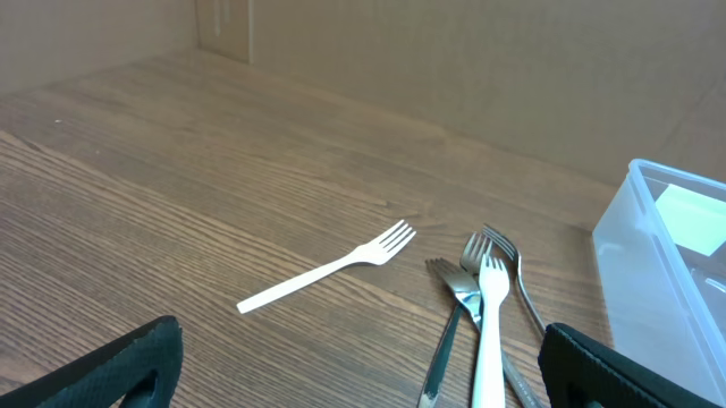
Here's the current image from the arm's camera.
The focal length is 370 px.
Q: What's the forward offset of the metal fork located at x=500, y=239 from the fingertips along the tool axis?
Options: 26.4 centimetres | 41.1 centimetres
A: 26.4 centimetres
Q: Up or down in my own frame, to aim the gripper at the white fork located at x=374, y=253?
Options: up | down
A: down
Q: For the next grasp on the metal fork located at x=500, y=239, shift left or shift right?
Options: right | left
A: right
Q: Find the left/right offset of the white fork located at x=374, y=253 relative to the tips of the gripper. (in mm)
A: 10 millimetres to the right
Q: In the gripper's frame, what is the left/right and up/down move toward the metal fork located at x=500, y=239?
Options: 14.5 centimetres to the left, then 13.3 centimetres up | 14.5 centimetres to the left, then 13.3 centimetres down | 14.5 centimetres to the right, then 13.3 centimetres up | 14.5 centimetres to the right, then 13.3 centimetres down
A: 14.5 centimetres to the right, then 13.3 centimetres down
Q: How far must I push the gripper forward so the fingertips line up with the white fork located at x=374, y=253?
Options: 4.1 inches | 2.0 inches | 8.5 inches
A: 8.5 inches
